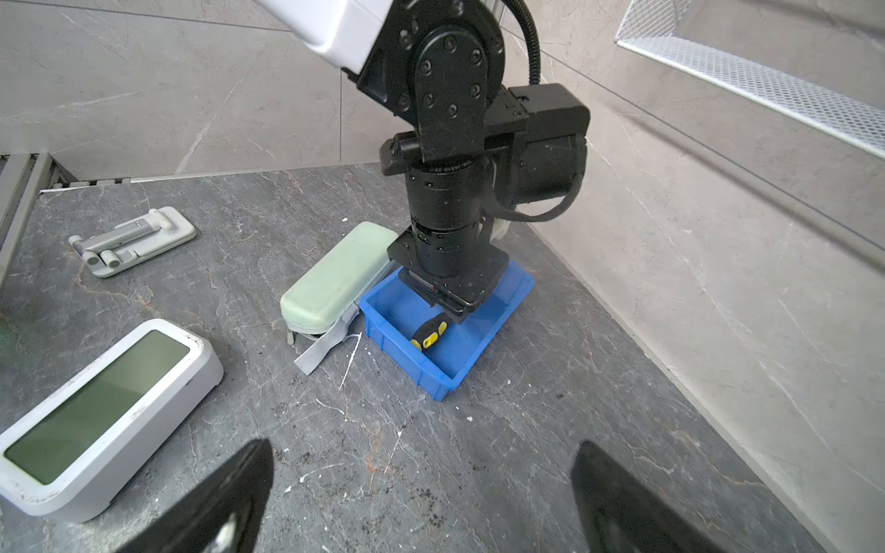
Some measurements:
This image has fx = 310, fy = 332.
the handle seen at x=429, y=332 fingertip range (cm)	25.9
